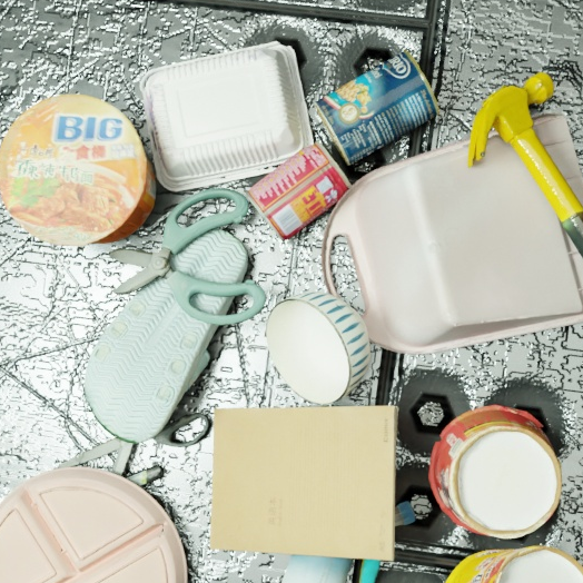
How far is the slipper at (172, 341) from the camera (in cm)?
107.0
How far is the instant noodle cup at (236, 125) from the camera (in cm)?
107.6
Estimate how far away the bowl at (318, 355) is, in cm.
104.8
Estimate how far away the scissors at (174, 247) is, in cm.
105.3
